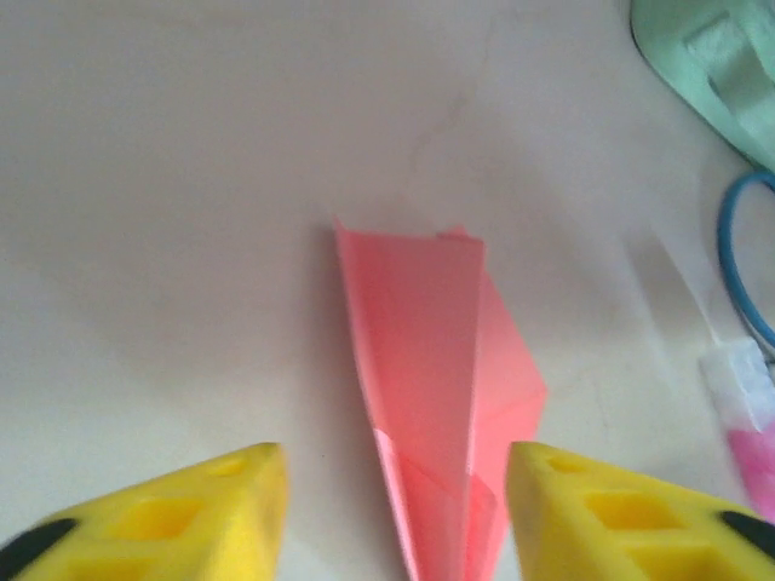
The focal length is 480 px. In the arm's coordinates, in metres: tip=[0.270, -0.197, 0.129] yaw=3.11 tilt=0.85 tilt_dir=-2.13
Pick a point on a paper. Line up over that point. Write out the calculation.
Paper: pixel (466, 412)
Spot straight below the gripper: (252, 442)
Gap right in the image: about 0.076 m
Gap up in the image: about 0.010 m
Image right, in the arm's axes = (cos(yaw), sin(yaw)) = (cos(3.11), sin(3.11)) = (-1.000, 0.032)
Image up, in the arm's axes = (-sin(yaw), cos(yaw)) = (-0.032, -1.000)
Move = gap right * image right + gap up * image up = 0.076 * (-1.000, 0.032) + 0.010 * (-0.032, -1.000) = (-0.076, -0.008) m
New position = tip + move = (0.270, -0.197) + (-0.076, -0.008) = (0.194, -0.205) m
Length of the move = sqrt((-0.076)^2 + (-0.008)^2) = 0.076 m
Already lined up (within 0.02 m)? 0.076 >= 0.02, so no
